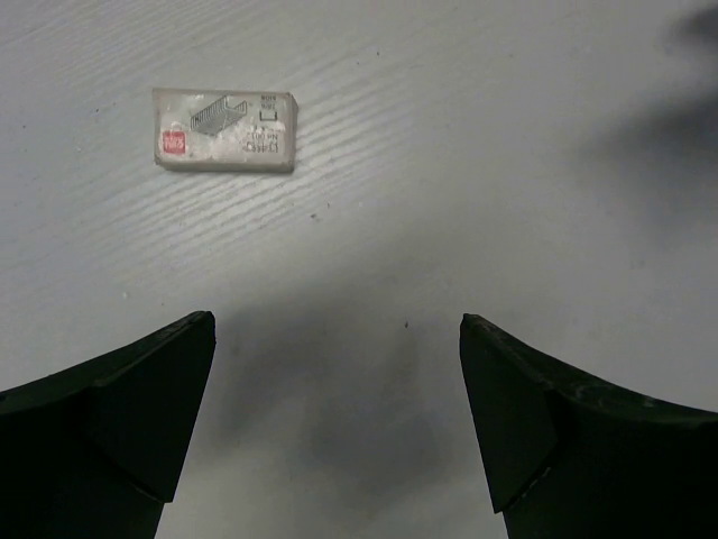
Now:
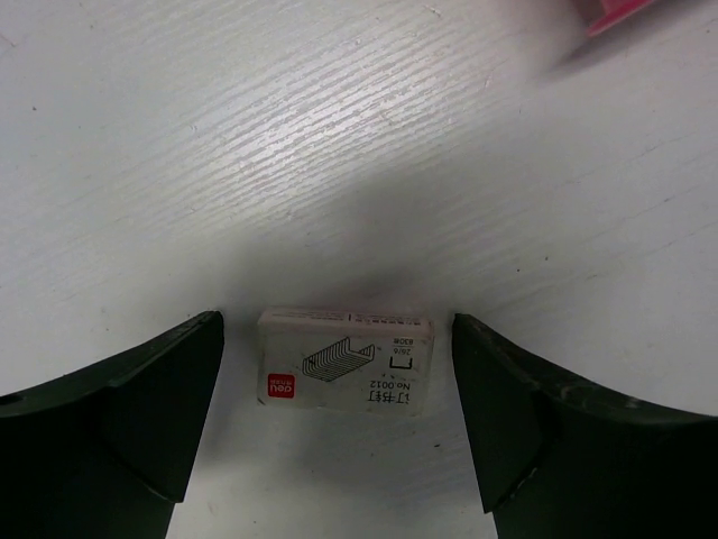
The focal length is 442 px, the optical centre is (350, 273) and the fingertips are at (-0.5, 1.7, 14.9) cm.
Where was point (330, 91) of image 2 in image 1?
out of view
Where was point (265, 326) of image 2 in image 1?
[157, 90]
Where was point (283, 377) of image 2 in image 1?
[175, 134]
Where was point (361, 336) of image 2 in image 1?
[235, 94]
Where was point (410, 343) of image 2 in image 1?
[273, 98]
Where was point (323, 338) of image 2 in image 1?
[206, 98]
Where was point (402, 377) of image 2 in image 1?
[270, 128]
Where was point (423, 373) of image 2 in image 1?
[287, 126]
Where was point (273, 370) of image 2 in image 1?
[166, 127]
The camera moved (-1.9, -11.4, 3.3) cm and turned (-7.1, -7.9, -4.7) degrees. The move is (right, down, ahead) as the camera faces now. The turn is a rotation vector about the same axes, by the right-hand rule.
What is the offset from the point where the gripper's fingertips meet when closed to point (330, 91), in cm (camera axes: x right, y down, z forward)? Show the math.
Same point in image 1: out of view, so can't triangulate
Depth ≈ 13.6 cm
Right of the camera = (x − centre x) × depth ÷ focal length = (330 − 350) × 13.6 ÷ 442 = -0.6 cm
Down from the camera = (y − centre y) × depth ÷ focal length = (91 − 273) × 13.6 ÷ 442 = -5.6 cm
Offset = (right, down, depth) − fingertips = (-0.6, -5.6, 13.6) − (-0.5, 1.7, 14.9) = (-0.1, -7.3, -1.3) cm
If I closed now, would that point be between the fingertips? no
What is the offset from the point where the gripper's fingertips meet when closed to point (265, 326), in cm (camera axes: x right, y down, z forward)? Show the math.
Same point in image 1: (157, 90)
Lens distortion: small
Corrected for the turn = (157, 90) rotated by (7.1, 7.9, 4.7) degrees = (234, 19)
Shift in y = 19 − 326 = -307 px
Pixels from centre = 19 − 273 = -254 px
Depth = (focal length × move down − pixels from centre × move ahead) ÷ shift = (442 × (-11.4) − (-254) × 3.3) ÷ (-307) = (-5038.8 − (-838.2)) ÷ (-307) = -4200.6 ÷ (-307) = 13.7 cm
Right of the camera = (x − centre x) × depth ÷ focal length = (265 − 350) × 13.7 ÷ 442 = -2.6 cm
Down from the camera = (y − centre y) × depth ÷ focal length = (326 − 273) × 13.7 ÷ 442 = 1.6 cm
Offset = (right, down, depth) − fingertips = (-2.6, 1.6, 13.7) − (-0.5, 1.7, 14.9) = (-2.1, -0.1, -1.2) cm
If I closed now, would that point be between the fingertips? maybe
